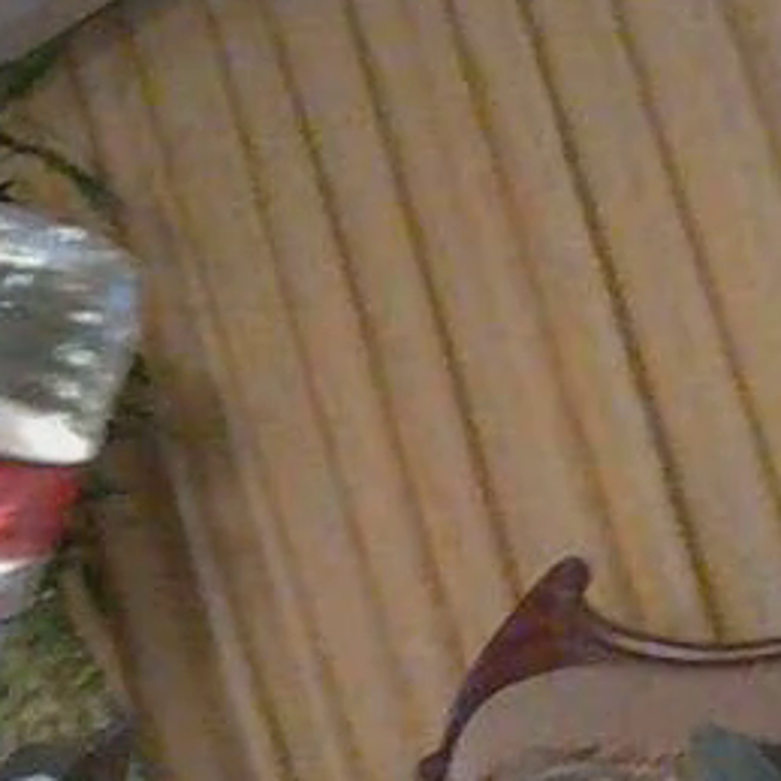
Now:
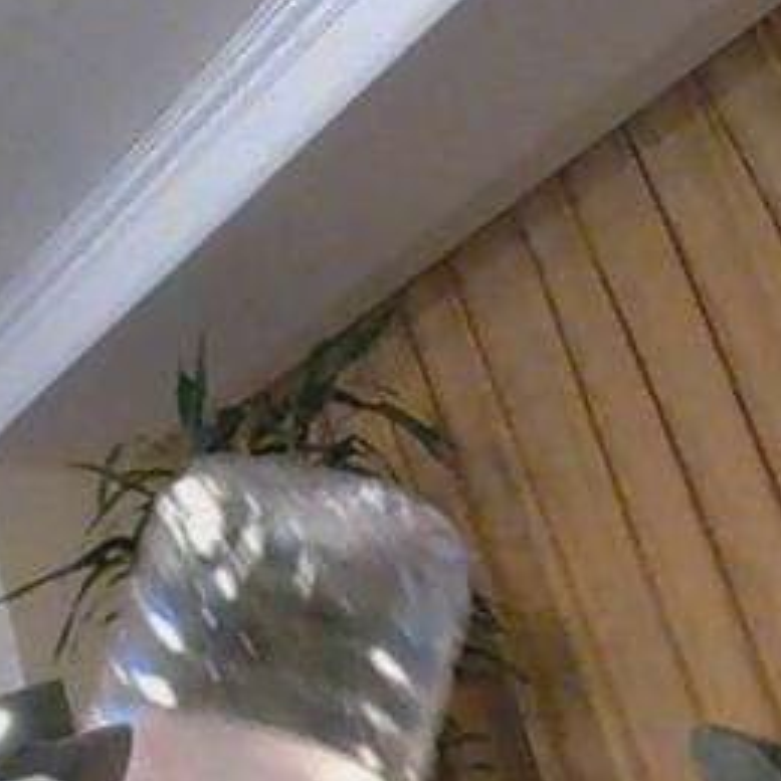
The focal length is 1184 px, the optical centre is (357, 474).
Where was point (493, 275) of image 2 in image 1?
[164, 27]
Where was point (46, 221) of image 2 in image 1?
out of view
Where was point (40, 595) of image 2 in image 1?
out of view
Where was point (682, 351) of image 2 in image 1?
[349, 124]
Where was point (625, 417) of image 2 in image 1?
[289, 186]
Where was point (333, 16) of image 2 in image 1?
out of view
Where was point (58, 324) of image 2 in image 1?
out of view
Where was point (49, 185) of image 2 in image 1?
out of view
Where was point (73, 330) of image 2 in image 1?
out of view
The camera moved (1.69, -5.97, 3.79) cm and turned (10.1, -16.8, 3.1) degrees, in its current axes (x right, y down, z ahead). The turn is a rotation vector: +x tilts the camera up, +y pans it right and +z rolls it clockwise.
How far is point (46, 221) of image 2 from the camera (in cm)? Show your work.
Match in image 1: out of view, so can't triangulate
Depth ~ 247.0 cm
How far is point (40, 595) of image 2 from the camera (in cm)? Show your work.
Match in image 1: out of view, so can't triangulate
Depth ~ 287.3 cm
